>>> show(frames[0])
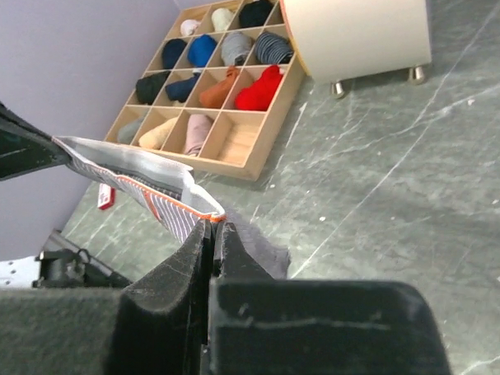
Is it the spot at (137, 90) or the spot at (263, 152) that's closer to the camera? The spot at (263, 152)
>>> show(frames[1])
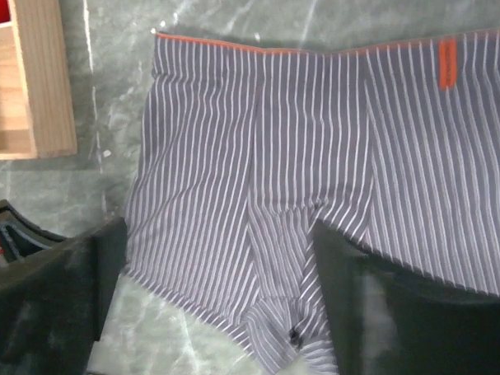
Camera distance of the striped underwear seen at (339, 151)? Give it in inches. ~10.8 inches
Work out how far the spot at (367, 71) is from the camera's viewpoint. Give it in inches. ~10.2 inches
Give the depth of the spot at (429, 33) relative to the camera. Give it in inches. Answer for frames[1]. ~9.6 inches
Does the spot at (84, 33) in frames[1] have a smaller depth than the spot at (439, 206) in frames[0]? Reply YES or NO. YES
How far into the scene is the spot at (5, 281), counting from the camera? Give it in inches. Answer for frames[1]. ~3.2 inches
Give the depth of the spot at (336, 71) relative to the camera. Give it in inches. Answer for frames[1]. ~10.4 inches
